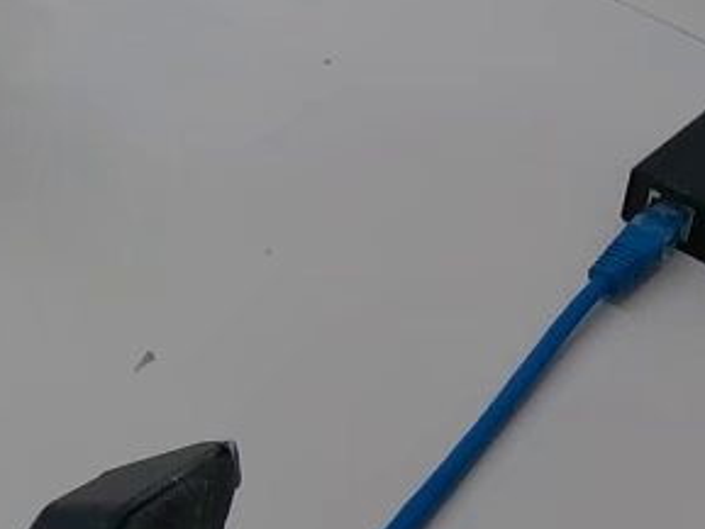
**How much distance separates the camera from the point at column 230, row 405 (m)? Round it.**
The depth is 0.21m.

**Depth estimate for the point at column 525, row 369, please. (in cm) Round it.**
The depth is 21cm.

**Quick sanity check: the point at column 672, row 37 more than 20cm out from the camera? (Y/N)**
Y

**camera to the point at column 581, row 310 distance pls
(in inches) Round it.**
Looks like 9in.

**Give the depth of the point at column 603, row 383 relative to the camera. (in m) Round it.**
Around 0.21m.

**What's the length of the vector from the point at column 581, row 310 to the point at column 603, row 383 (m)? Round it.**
It comes to 0.02m.

